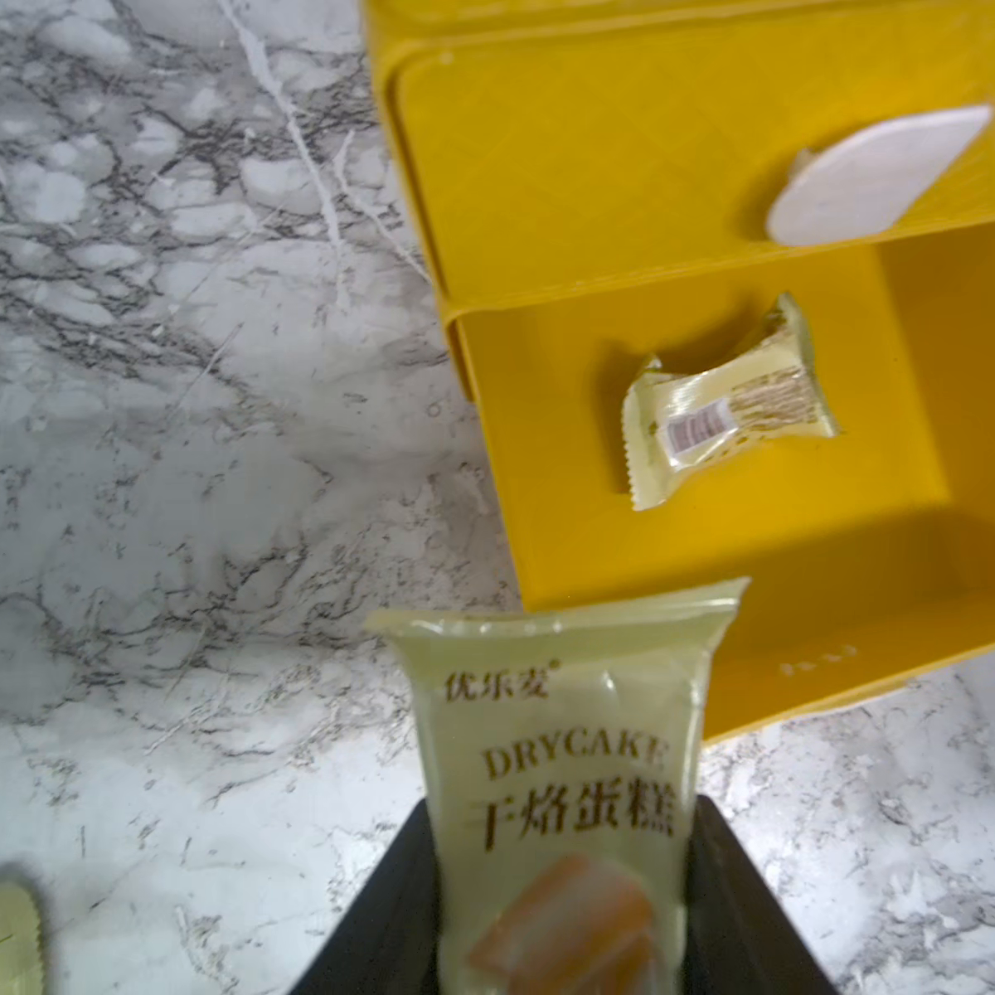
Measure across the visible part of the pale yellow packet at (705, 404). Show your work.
Physical span ≈ 6.9 cm
Edges: (623, 437), (813, 363)
Span in the image = √((813 - 623)² + (437 - 363)²) = 204 px
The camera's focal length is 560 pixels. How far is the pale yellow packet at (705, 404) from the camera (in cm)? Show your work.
Depth = focal length × physical span / span in the image = 560 × 6.9 / 204 = 18.9 cm
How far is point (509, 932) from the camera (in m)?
0.070
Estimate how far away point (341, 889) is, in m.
0.195
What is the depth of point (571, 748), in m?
0.070
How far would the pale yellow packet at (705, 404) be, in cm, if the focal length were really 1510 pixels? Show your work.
Depth = focal length × physical span / span in the image = 1510 × 6.9 / 204 = 51.1 cm
